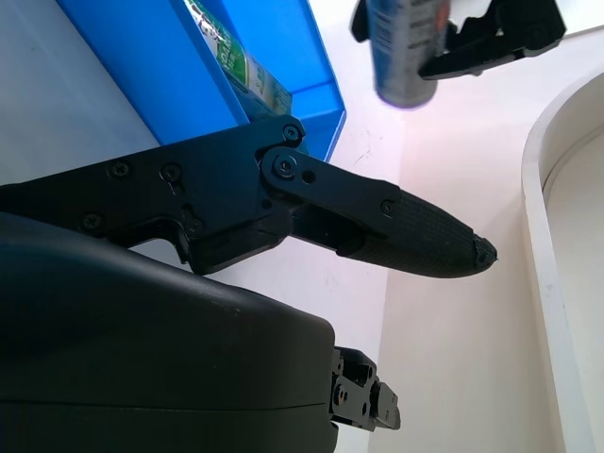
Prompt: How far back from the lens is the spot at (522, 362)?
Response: about 21.0 inches

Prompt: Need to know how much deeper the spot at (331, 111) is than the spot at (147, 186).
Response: about 10.3 inches

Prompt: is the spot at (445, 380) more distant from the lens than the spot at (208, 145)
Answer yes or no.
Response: yes

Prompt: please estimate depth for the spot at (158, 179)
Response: about 3.0 inches

